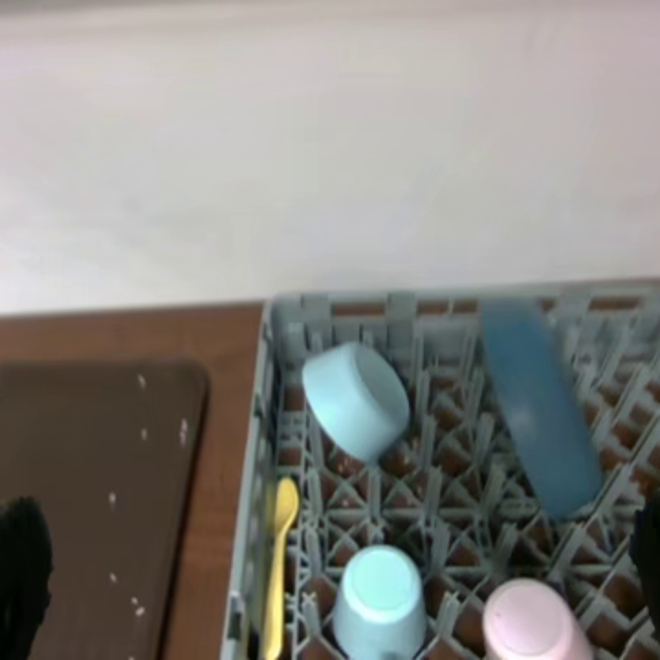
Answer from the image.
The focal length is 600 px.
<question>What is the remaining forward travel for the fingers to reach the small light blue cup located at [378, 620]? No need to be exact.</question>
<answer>Roughly 0.22m.</answer>
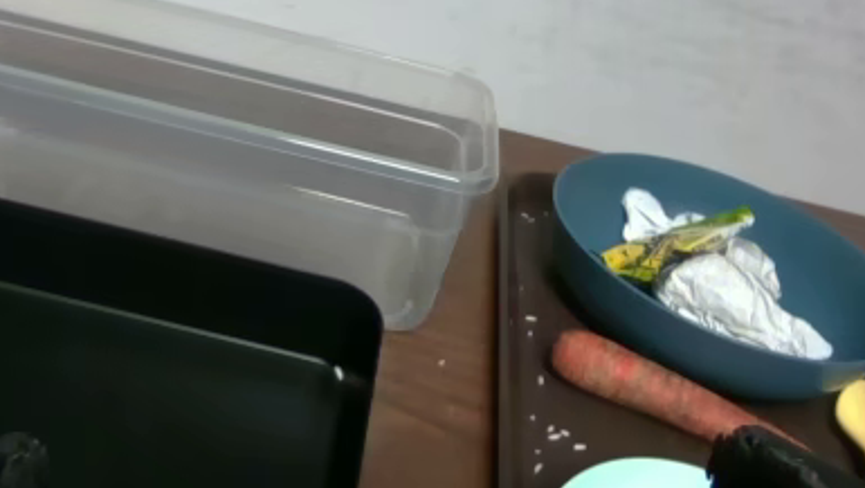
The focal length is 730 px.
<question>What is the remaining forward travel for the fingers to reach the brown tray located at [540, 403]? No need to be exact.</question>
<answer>Roughly 0.20m.</answer>
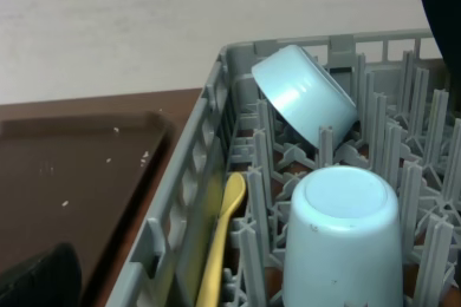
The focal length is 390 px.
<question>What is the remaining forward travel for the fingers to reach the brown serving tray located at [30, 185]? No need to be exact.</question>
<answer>Roughly 0.29m.</answer>
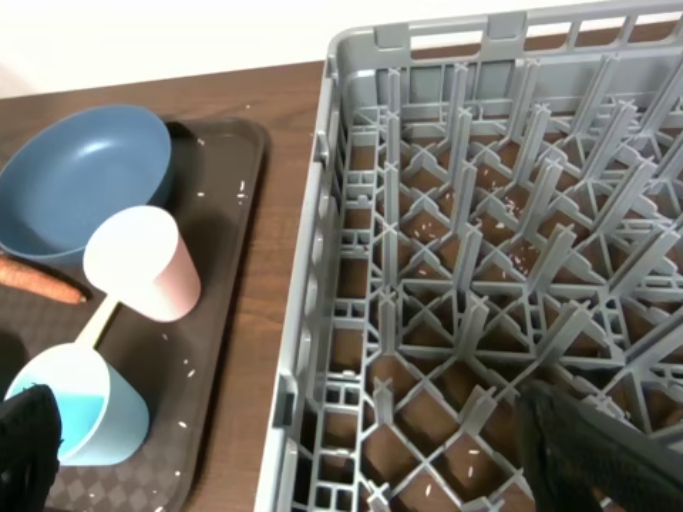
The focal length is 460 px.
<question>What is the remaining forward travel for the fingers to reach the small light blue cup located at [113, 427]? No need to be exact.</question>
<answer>Roughly 0.15m.</answer>
